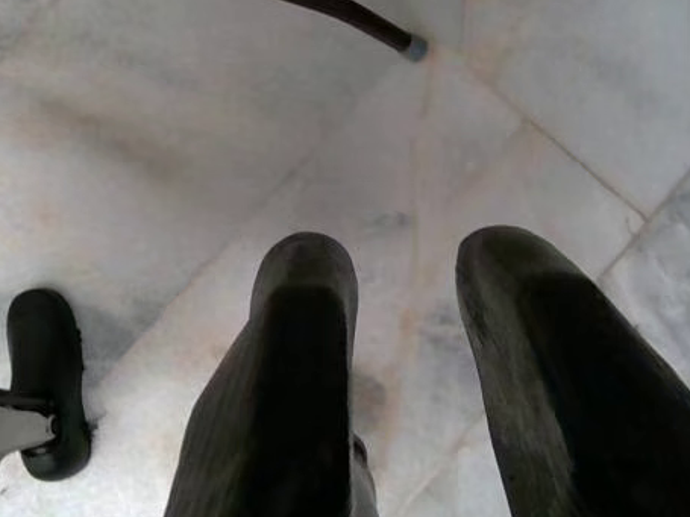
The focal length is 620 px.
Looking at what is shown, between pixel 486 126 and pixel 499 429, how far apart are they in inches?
23.96

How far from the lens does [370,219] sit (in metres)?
0.645

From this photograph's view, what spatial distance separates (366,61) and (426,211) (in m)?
0.173

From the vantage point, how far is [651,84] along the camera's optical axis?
2.185 feet

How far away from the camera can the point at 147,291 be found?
63.1 centimetres

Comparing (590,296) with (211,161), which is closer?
(590,296)

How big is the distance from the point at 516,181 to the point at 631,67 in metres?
0.179

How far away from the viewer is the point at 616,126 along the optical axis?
663 millimetres

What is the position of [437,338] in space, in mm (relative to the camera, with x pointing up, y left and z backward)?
(-83, -96, -649)

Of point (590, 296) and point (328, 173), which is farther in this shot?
point (328, 173)

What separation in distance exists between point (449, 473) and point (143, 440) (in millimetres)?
319

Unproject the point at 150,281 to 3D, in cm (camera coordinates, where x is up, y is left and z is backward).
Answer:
(-2.4, 20.4, -63.1)

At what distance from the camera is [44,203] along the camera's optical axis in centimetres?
62.7

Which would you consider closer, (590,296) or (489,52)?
(590,296)

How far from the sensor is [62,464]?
57.8 cm

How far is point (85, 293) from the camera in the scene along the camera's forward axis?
2.061 feet

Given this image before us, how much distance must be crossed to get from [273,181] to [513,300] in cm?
57.5

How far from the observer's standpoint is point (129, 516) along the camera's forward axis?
62.7 centimetres

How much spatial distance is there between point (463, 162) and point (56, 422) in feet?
1.571

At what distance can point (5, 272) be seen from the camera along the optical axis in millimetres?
625

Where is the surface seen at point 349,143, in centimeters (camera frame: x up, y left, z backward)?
(12.3, -0.4, -64.4)
